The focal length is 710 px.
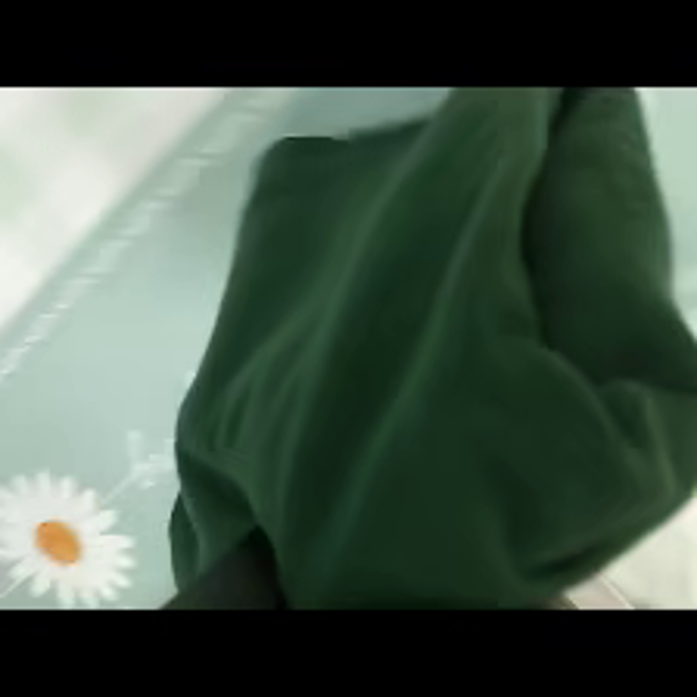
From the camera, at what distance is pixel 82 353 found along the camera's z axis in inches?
19.58

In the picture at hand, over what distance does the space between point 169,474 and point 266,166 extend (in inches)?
9.08

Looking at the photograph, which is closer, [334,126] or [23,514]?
[334,126]

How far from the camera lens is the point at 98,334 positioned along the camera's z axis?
0.49m

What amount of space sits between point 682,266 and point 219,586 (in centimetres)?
34.7

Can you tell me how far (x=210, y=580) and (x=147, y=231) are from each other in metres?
0.35

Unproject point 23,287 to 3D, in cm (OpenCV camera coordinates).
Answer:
(-19.0, -6.8, 48.7)

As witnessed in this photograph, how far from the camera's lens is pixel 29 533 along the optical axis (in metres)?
0.57

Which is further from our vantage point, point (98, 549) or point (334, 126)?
point (98, 549)

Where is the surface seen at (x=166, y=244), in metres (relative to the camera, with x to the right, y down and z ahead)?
(-0.086, -0.091, 0.452)

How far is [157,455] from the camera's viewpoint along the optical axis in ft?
1.69

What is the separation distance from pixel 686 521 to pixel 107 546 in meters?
0.41

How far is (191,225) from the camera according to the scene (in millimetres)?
444

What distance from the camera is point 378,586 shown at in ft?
0.47

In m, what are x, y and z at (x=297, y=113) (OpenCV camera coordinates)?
(-0.003, -0.156, 0.405)

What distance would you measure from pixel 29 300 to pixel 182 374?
0.12 meters

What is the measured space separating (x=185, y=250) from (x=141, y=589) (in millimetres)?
280

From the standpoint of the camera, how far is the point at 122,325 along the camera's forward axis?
0.48m

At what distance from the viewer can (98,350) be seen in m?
0.49

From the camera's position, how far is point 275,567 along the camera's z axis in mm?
153
